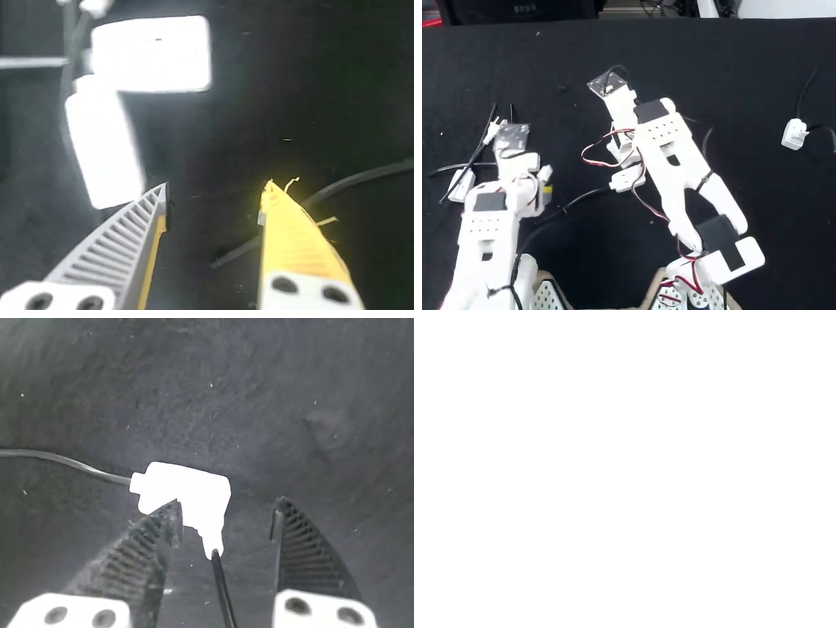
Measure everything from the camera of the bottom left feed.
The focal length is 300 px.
I'd like the distance from the camera to the black tabletop at column 260, row 394. In mm, please. Format: JSON Answer: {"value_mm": 166}
How far away does pixel column 50, row 534 sit from the point where this was shot? In mm, please. Format: JSON Answer: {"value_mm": 193}
Distance of pixel column 205, row 426 from camera < 74 mm? Format: JSON Answer: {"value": false}
Along the viewing direction, how far away is pixel column 293, row 388? In mm, please. Format: JSON Answer: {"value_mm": 165}
Pixel column 186, row 390 or pixel column 318, row 579: which one is nearer the camera? Format: JSON Answer: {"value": "pixel column 318, row 579"}
Please determine how far apart the black tabletop at column 260, row 394 and pixel column 205, row 426 are. In mm, please. Format: JSON Answer: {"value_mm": 35}
